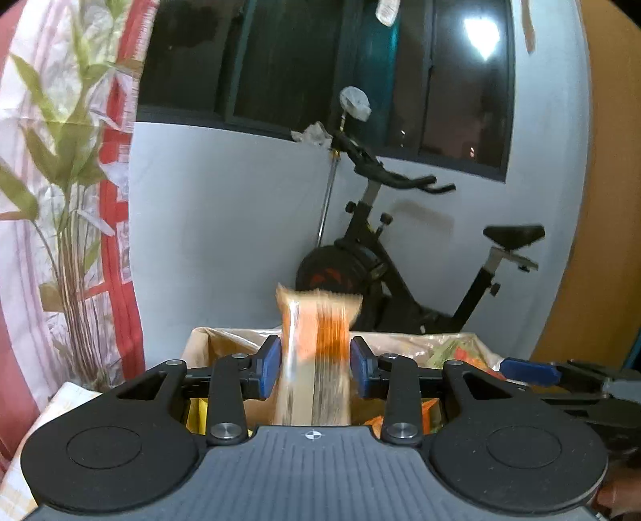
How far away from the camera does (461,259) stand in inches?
48.53

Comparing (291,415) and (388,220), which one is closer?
(291,415)

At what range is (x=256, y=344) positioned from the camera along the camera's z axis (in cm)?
26.7

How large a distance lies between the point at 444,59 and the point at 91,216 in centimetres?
167.4

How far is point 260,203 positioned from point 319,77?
0.870 metres

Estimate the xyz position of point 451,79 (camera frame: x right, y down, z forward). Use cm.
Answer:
(71.3, -98.7, 118.0)

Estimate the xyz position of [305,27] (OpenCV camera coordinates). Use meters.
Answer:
(-0.038, -1.365, 1.253)

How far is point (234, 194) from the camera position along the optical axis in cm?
114.6

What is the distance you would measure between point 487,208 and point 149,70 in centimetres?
148.6

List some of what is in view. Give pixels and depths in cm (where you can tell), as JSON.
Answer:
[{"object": "exercise bike", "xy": [392, 275], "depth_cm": 120.0}, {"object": "potted plant", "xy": [60, 180]}, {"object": "long orange snack bar", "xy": [317, 352], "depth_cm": 14.7}, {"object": "open cardboard box", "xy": [200, 340], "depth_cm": 24.7}]

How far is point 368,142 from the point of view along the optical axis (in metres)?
1.564

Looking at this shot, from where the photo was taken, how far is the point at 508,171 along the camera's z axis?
1033mm

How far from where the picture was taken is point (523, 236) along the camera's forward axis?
80.0cm

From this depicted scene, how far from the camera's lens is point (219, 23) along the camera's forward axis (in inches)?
36.03

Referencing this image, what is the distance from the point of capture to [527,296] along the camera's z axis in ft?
3.405

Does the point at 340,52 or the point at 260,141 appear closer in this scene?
the point at 260,141

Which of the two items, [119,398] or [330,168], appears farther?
[330,168]

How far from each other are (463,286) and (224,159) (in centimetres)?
115.6
